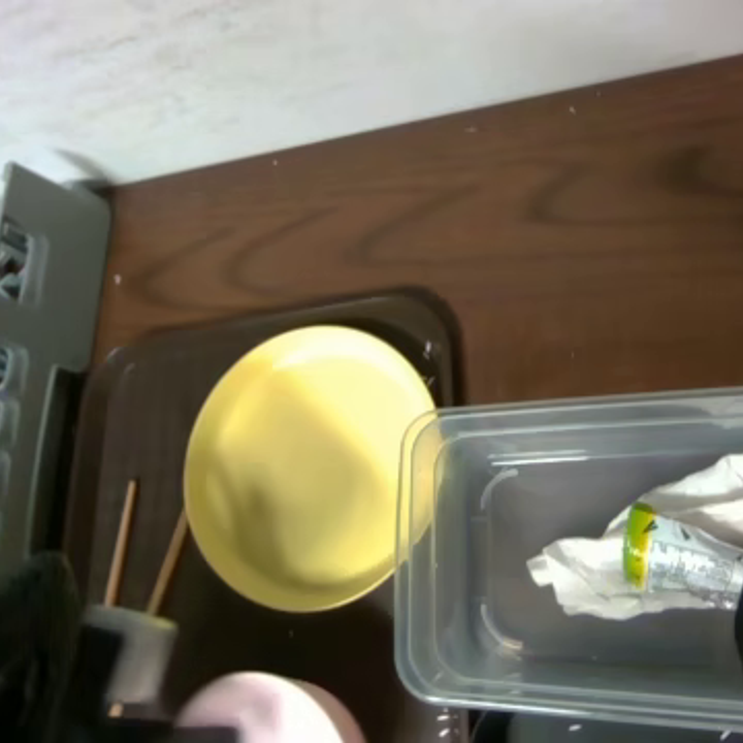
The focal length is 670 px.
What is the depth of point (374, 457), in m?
0.437
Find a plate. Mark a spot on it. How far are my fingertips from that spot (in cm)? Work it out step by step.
Where the fingertips would meet: at (396, 614), depth ≈ 9.5 cm
Plate: at (314, 403), depth ≈ 46.5 cm
Forward = object depth - fingertip depth = 46.5 - 9.5 = 37.0 cm
Right of the fingertips ≈ -5.8 cm
Down from the fingertips ≈ -1.1 cm
Distance = sqrt(forward^2 + right^2 + down^2) = sqrt(37.0^2 + (-5.8)^2 + (-1.1)^2) = 37.5 cm
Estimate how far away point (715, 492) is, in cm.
34.2
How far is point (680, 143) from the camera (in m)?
0.434
